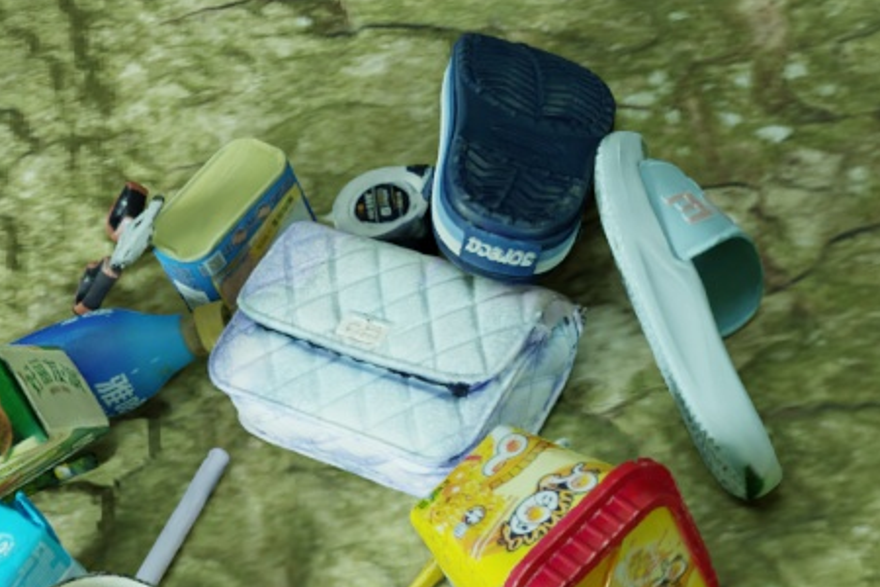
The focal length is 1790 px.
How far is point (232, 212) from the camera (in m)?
1.08
